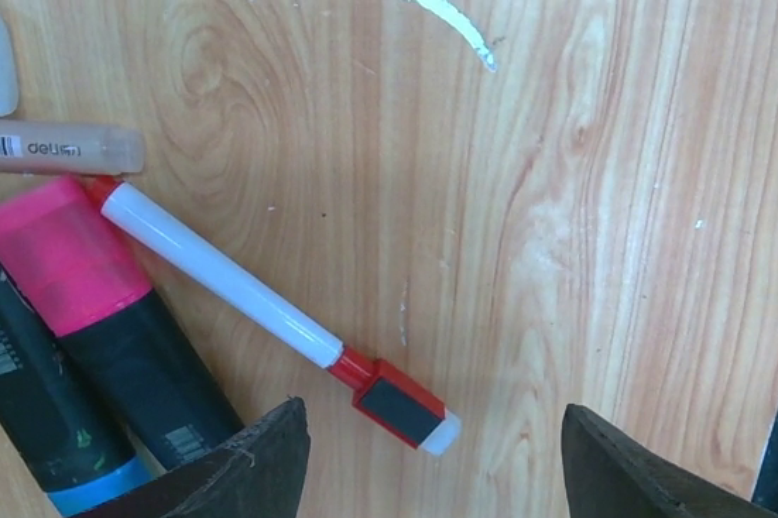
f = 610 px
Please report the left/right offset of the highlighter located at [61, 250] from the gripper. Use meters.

left 0.087

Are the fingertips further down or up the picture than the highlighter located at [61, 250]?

down

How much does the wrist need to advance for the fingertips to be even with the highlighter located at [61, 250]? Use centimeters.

2.5

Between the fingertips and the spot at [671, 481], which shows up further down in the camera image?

the spot at [671, 481]

